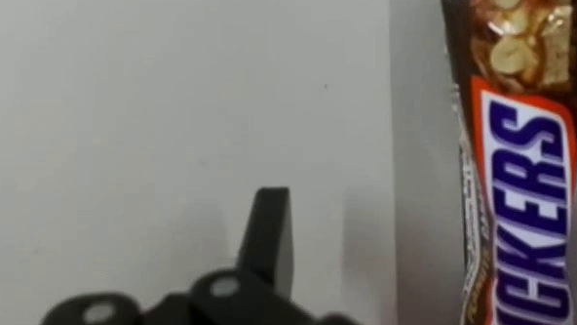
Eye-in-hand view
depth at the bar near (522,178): 148 mm.
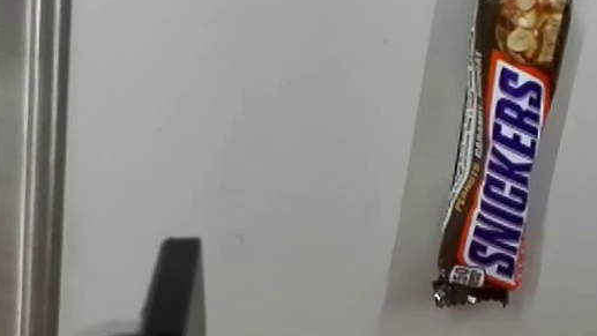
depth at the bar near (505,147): 290 mm.
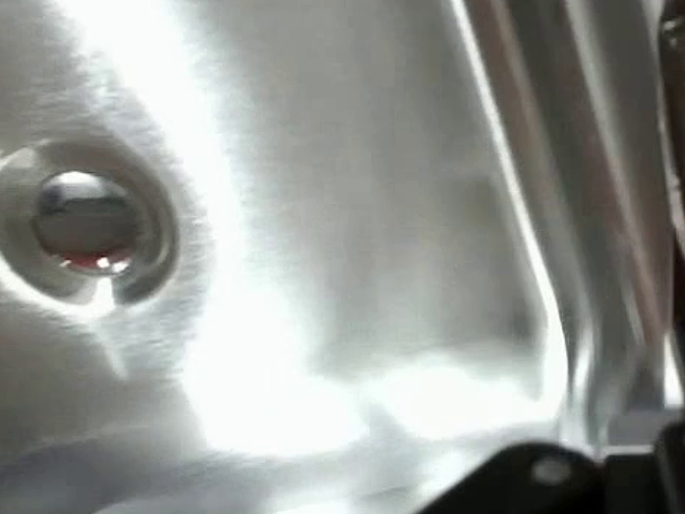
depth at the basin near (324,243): 410 mm.
